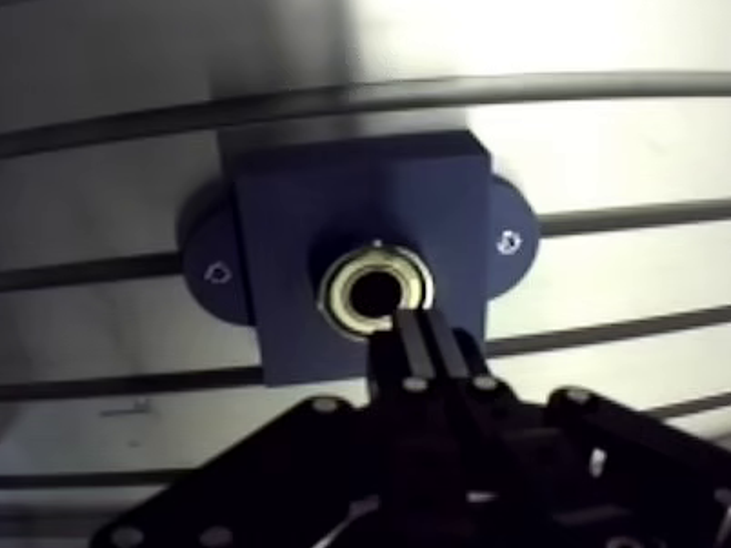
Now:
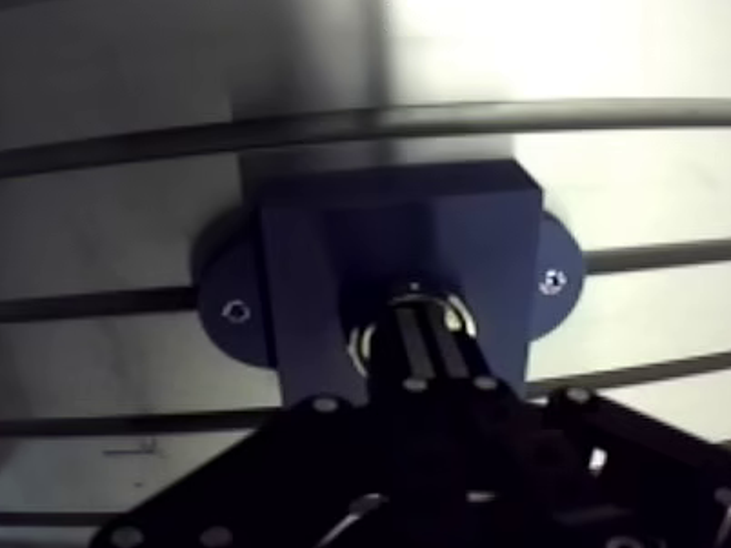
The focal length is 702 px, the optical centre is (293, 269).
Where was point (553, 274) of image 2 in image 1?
[509, 235]
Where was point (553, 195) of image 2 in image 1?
[504, 161]
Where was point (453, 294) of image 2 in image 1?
[413, 252]
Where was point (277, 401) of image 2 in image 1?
[257, 358]
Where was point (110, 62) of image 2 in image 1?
[101, 51]
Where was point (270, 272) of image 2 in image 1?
[246, 234]
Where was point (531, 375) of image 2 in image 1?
[490, 335]
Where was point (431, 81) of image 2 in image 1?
[392, 60]
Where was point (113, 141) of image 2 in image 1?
[105, 122]
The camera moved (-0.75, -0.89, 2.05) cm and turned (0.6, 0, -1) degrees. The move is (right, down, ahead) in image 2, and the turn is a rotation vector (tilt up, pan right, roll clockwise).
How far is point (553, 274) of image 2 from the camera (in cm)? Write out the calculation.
Match in image 1: (509, 235)
Lens distortion: too large to triangulate
Depth ≈ 20.4 cm
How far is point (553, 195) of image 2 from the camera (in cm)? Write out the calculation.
Match in image 1: (504, 161)
Lens distortion: too large to triangulate
Depth ≈ 20.1 cm
